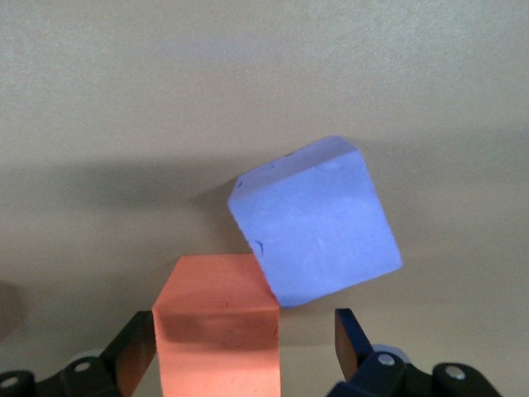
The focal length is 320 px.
Should the hand be moved left or right to match up with the orange block near 216,309?
Answer: left
Should the hand be moved left or right to match up with the blue block near 307,211?
Answer: right
For the orange block near 216,309, give the up-or-down offset from the gripper's boresight in the wrist image.
Answer: up by 1.0cm
My hand camera: how far up or down to the blue block near 307,211 from my aim?
Answer: up by 5.8cm
